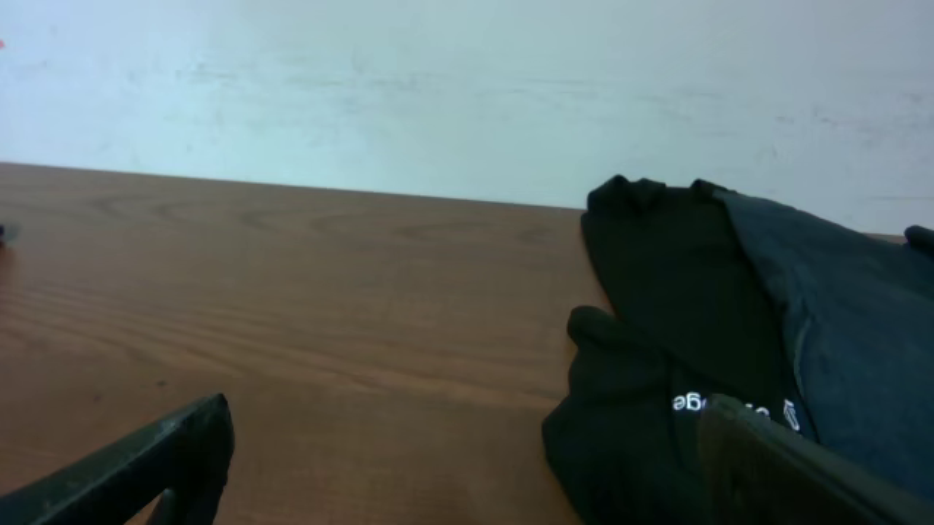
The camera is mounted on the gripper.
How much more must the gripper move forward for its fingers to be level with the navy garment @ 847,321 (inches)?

Around 7 in forward.

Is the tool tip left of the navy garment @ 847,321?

yes

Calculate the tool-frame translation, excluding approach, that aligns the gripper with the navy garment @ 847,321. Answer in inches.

It's 9 in right and 3 in down.

